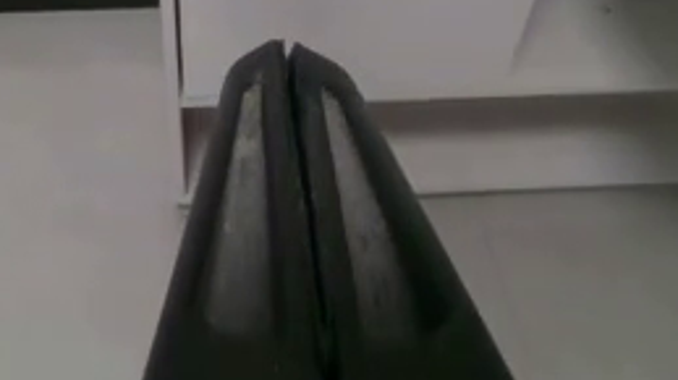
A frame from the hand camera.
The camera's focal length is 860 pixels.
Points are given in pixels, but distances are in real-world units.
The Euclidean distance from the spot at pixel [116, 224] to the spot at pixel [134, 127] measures 11 cm.
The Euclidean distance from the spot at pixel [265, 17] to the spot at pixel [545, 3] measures 28 cm.
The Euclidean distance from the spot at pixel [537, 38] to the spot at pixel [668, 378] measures 30 cm.
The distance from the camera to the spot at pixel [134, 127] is 81 cm.
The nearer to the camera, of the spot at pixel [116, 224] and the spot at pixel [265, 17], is the spot at pixel [265, 17].
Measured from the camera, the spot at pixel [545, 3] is 76 cm away.
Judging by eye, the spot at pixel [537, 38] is 74 cm from the camera.
